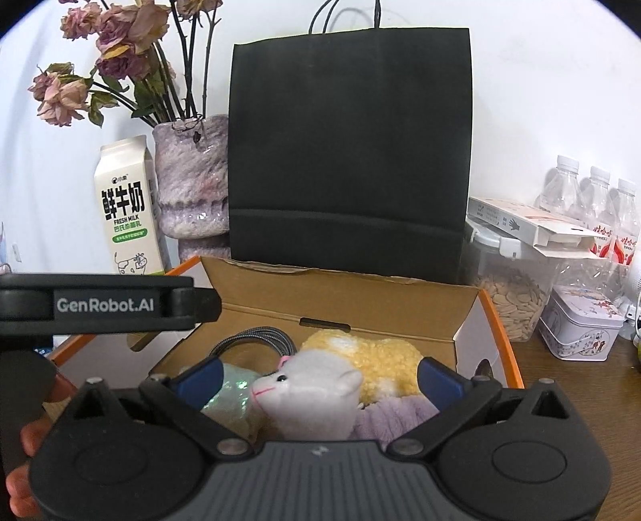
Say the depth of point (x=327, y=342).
It's 20.5 centimetres away.

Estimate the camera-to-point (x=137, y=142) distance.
It's roughly 29.4 centimetres from the lens.

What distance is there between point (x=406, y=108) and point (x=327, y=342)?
Around 20.7 centimetres.

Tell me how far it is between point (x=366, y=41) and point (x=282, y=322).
30.8 centimetres

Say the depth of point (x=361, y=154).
It's 25.1 centimetres away.

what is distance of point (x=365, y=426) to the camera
It's 15.6 centimetres away.

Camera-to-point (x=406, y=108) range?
It's 21.7 centimetres away.

